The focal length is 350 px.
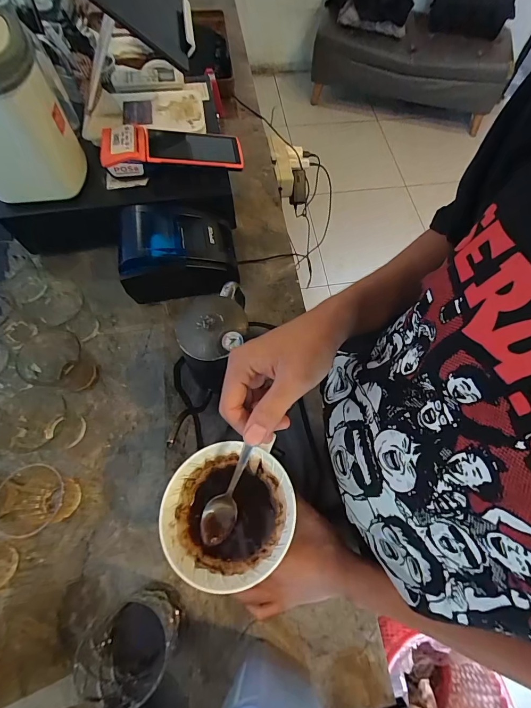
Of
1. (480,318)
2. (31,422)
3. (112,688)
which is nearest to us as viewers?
(480,318)

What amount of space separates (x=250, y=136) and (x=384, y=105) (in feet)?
6.156

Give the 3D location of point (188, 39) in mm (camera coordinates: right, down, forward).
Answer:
(-105, -437, 459)

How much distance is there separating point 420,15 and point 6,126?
2392 millimetres

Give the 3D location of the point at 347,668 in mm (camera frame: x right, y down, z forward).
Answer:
(97, 359, 426)

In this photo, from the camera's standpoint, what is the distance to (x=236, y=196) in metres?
0.680

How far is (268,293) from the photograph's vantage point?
1.985 feet

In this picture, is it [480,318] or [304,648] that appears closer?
[480,318]

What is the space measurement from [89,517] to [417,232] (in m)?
2.178

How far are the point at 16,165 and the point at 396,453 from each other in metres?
0.588

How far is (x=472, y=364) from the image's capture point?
0.198 m

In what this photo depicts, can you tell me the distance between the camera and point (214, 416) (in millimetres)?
525

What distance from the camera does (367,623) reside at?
17.33 inches

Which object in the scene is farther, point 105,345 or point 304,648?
point 105,345

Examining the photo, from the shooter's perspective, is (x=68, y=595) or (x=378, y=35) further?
(x=378, y=35)

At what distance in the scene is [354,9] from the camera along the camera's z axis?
169.5cm

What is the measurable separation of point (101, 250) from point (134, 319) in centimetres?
16.0

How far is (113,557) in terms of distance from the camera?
1.549 feet

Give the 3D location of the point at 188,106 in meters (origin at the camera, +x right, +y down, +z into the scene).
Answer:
(-0.138, -0.453, 0.614)

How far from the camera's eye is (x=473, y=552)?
226 millimetres

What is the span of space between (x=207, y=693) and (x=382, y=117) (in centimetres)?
261.2

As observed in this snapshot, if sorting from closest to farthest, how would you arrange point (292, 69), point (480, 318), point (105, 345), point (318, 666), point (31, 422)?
point (480, 318) → point (318, 666) → point (31, 422) → point (105, 345) → point (292, 69)

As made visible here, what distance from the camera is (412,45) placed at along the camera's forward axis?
1791mm
